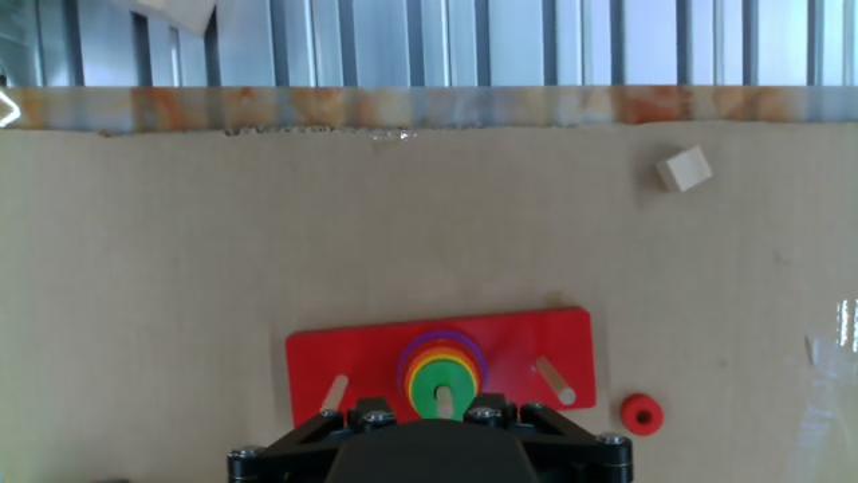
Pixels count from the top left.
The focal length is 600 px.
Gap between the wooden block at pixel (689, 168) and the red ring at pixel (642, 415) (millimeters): 121 mm
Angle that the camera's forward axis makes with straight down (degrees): 3°
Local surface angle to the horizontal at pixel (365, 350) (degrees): 1°
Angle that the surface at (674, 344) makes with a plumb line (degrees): 90°
